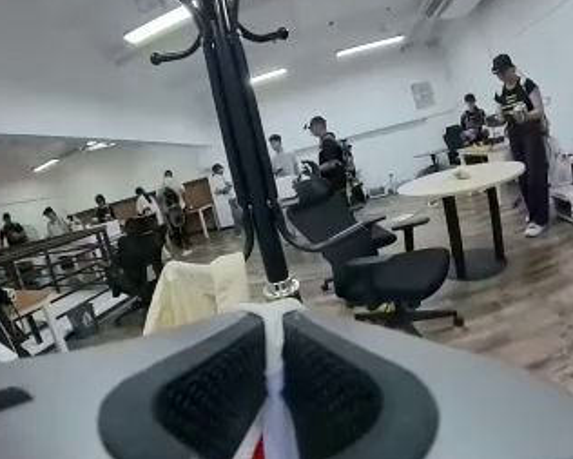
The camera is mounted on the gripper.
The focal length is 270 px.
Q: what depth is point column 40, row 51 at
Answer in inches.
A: Around 82.8in.
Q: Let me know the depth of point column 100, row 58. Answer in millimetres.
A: I'd say 3049mm.
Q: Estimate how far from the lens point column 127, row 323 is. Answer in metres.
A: About 2.560m from the camera.
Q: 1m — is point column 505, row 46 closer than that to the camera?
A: no
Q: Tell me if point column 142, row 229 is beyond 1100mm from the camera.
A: yes
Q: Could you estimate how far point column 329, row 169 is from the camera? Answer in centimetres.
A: 311.2cm.
